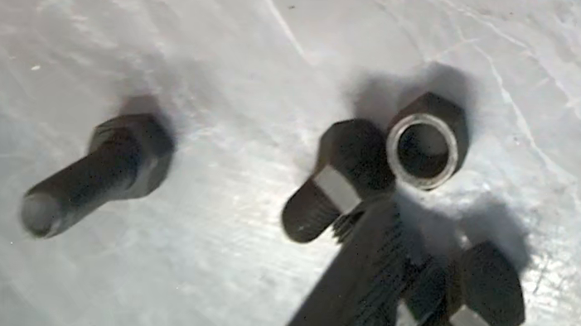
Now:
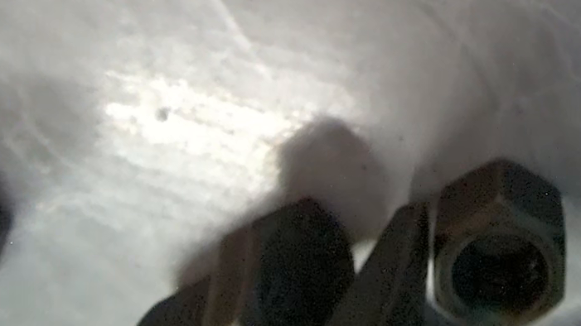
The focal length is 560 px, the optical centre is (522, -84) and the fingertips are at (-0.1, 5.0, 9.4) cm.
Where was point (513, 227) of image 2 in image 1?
[428, 122]
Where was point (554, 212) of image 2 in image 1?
[457, 120]
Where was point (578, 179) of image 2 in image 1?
[475, 104]
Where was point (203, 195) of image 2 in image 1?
[271, 123]
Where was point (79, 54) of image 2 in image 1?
[210, 47]
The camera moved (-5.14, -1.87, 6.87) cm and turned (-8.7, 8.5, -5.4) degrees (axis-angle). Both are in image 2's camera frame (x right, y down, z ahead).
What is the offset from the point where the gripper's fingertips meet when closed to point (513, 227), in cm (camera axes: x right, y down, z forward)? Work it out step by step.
Same point in image 1: (428, 122)
Lens distortion: small
Corrected for the turn = (428, 122) rotated by (8.7, -8.5, 5.4) degrees = (330, 22)
Disparity in y = 22 − 227 = -205 px
Pixels from centre = 22 − (-84) = 106 px
Depth = (focal length × move down − pixels from centre × move ahead) ÷ disparity = (560 × (-1.87) − 106 × 6.87) ÷ (-205) = (-1047.2 − 728.22) ÷ (-205) = -1775.42 ÷ (-205) = 8.7 cm
Right of the camera ≈ -0.1 cm
Down from the camera ≈ 4.5 cm
From the fingertips = (right, down, depth) − fingertips = (-0.1, 4.5, 8.7) − (-0.1, 5.0, 9.4) = (0.0, -0.5, -0.7) cm
If I closed now, would that point be between the fingertips? yes
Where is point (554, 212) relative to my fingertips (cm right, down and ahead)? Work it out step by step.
Same point in image 1: (457, 120)
Lens distortion: small
Corrected for the turn = (457, 120) rotated by (8.7, -8.5, 5.4) degrees = (360, 22)
Disparity in x = 360 − 554 = -194 px
Pixels from centre = 360 − 522 = -162 px
Depth = (focal length × move right − pixels from centre × move ahead) ÷ disparity = (560 × (-5.14) − (-162) × 6.87) ÷ (-194) = (-2878.4 − (-1112.94)) ÷ (-194) = -1765.46 ÷ (-194) = 9.1 cm
Right of the camera ≈ 0.5 cm
Down from the camera ≈ 4.5 cm
From the fingertips = (right, down, depth) − fingertips = (0.5, 4.5, 9.1) − (-0.1, 5.0, 9.4) = (0.6, -0.5, -0.3) cm
If I closed now, would that point be between the fingertips? yes
